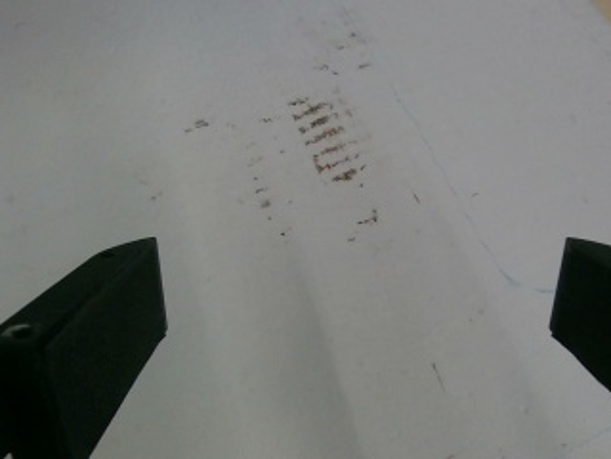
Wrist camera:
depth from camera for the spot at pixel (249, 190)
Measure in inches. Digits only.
10.4
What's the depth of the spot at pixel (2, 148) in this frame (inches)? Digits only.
10.7
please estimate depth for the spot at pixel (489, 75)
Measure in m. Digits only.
0.306
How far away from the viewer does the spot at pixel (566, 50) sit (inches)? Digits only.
12.5
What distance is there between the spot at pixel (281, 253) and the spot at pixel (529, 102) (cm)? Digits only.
21.4
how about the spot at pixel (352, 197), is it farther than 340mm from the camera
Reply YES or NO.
NO.
